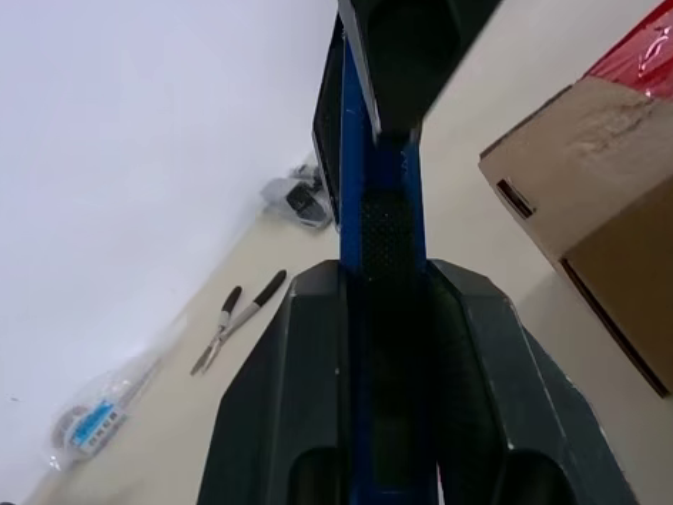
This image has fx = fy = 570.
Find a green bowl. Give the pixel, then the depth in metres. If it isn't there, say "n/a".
n/a
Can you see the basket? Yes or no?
no
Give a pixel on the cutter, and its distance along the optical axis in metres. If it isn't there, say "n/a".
<381, 315>, 0.085m
